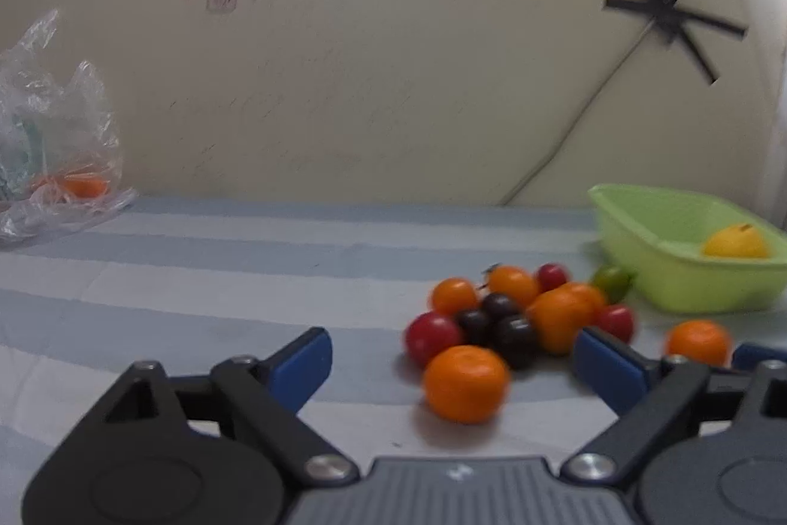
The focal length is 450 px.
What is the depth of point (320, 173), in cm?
47.8
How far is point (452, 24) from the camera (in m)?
0.439
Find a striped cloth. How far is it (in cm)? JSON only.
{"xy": [208, 286], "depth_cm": 27.9}
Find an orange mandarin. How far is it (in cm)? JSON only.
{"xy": [465, 383], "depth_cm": 19.0}
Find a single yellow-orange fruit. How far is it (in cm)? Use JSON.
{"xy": [734, 241], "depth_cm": 31.2}
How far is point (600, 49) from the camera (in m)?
0.476
